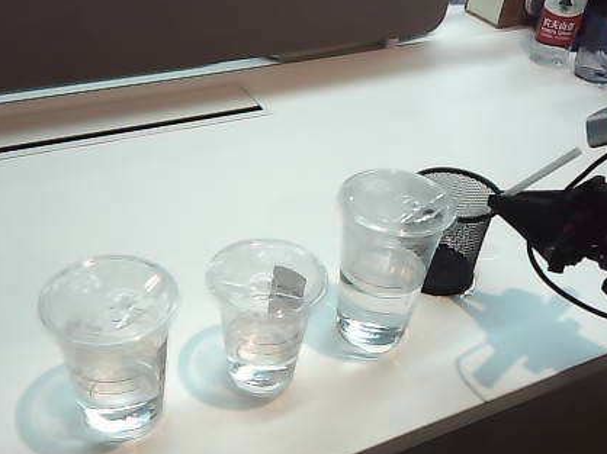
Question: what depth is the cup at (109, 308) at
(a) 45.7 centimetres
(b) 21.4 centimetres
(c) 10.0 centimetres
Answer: a

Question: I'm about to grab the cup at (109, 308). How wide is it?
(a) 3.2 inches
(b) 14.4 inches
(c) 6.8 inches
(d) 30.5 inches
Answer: a

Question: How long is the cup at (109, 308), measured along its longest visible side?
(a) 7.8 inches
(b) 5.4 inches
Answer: b

